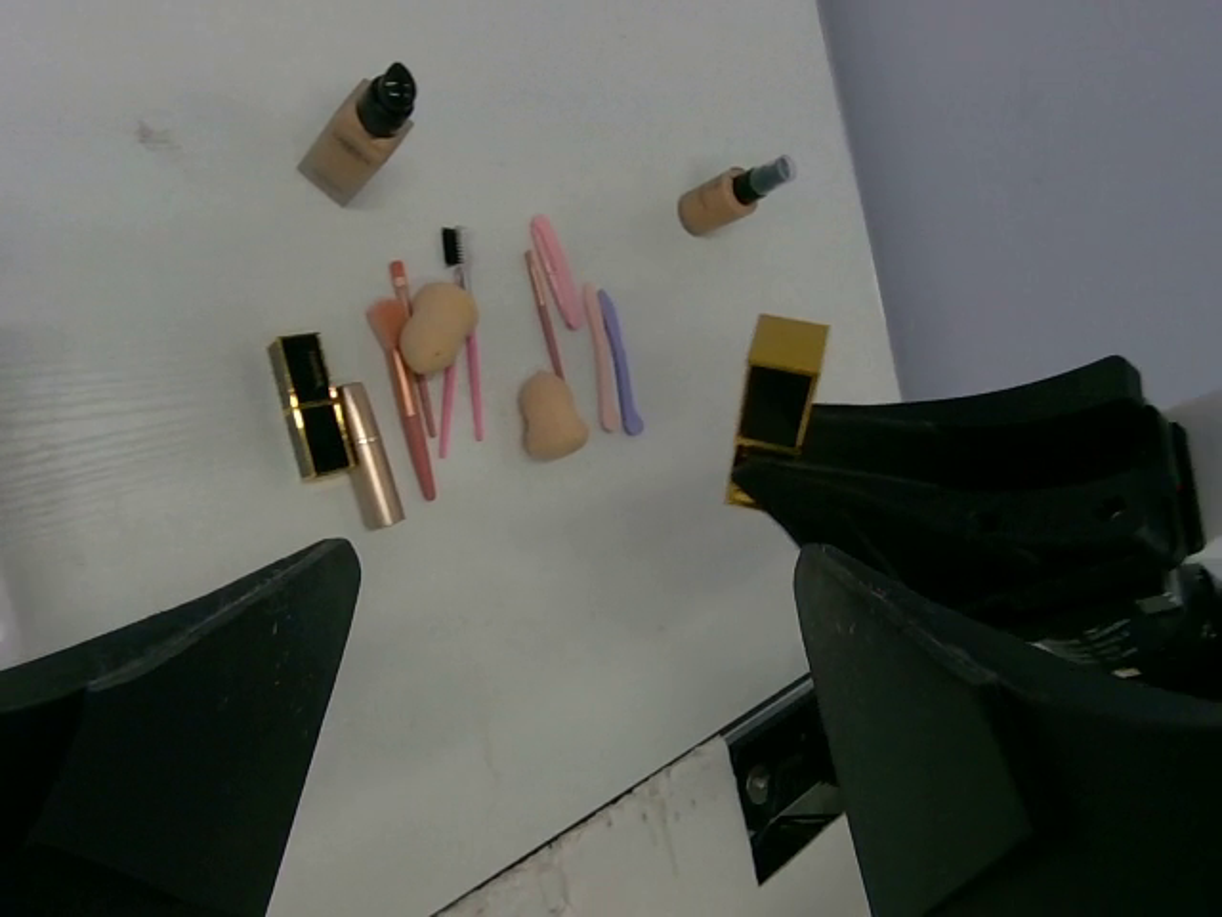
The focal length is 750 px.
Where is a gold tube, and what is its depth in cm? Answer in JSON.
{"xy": [371, 461], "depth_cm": 39.9}
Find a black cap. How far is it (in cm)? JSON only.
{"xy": [388, 102], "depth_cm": 34.3}
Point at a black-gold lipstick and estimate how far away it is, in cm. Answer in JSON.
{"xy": [304, 404], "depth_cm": 37.6}
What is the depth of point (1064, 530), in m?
0.205
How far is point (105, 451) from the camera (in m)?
0.342
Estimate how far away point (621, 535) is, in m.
0.521
